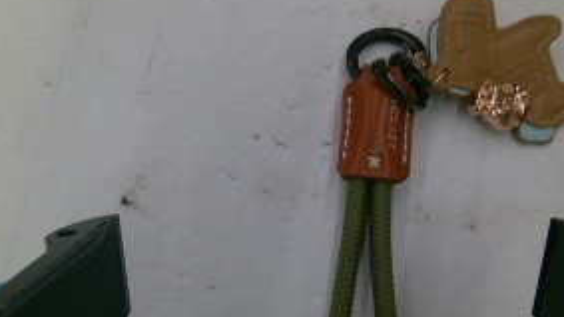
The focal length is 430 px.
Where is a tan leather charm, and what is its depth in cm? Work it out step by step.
Position in the image: (481, 54)
Endpoints: (484, 121), (528, 18)
Size in pixels = √((528 − 484)² + (121 − 18)²) = 112 px
Actual size ≈ 3.9 cm
Depth = focal length × actual size ÷ size in pixels = 430 × 3.9 ÷ 112 = 15.0 cm
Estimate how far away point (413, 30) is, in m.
0.16
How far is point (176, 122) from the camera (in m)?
0.16
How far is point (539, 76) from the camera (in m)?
0.14
